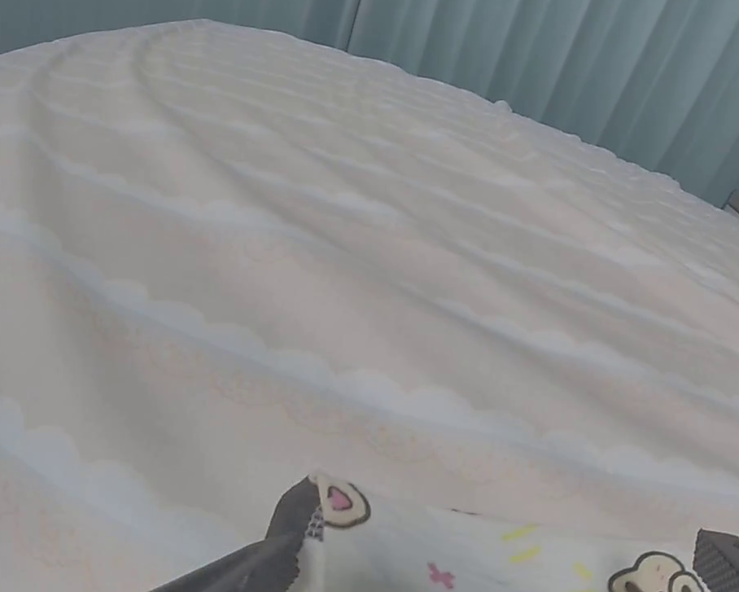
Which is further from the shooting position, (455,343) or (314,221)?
(314,221)

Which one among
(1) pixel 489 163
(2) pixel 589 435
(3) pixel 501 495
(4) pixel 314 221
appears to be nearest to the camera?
(3) pixel 501 495

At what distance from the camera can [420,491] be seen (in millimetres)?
128

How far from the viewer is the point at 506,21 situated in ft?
3.237

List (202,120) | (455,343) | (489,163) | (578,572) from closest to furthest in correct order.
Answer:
(578,572) → (455,343) → (202,120) → (489,163)

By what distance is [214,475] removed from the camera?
12.4 cm

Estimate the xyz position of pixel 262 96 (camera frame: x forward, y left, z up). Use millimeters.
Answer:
(460, 126, 218)

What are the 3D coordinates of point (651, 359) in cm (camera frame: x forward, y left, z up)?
(21.1, -16.5, -3.6)

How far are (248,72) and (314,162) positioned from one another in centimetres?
32.0

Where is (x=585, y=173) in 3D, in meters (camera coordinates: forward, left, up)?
(0.551, -0.304, 0.186)

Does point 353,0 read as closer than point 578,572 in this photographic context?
No

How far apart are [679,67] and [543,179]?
0.964 metres

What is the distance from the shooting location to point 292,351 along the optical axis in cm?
17.0

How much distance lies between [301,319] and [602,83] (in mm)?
1213

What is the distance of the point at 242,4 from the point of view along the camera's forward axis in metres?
1.096

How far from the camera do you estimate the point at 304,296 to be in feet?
0.650

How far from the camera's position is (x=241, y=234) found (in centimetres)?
22.8

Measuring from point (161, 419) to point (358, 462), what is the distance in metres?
0.066

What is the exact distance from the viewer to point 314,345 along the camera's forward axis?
175 mm

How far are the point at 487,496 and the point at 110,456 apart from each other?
122 mm

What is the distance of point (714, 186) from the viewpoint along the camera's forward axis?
1085 millimetres

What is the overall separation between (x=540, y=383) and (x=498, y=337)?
33 millimetres

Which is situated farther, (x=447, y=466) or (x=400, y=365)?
(x=400, y=365)
